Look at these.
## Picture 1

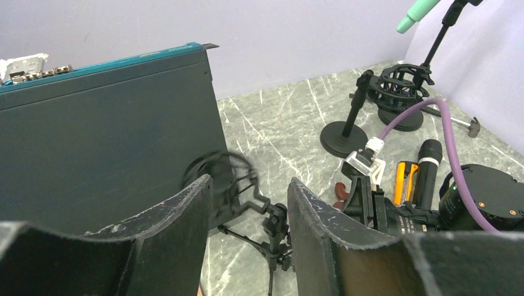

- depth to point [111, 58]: 558 millimetres.
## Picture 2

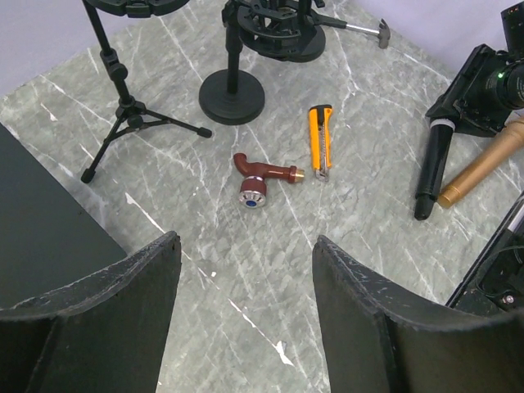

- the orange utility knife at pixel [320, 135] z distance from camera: 569 millimetres.
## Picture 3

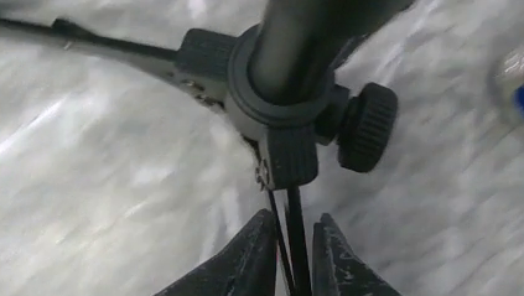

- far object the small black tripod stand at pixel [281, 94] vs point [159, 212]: Point [159, 212].
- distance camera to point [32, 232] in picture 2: 335 millimetres.
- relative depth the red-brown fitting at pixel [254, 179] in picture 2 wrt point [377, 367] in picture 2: 436 millimetres.
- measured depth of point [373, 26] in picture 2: 709 millimetres.
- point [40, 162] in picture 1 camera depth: 299 millimetres.
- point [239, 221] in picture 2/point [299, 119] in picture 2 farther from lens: Point [299, 119] in picture 2.
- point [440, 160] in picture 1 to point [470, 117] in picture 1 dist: 241 millimetres.
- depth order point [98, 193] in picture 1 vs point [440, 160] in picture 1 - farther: Point [440, 160] in picture 1.
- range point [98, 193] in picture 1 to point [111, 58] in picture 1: 346 millimetres.
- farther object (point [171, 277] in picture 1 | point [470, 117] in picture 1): Point [470, 117] in picture 1.
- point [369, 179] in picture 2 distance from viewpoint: 555 millimetres.
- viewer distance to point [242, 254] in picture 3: 109 millimetres.
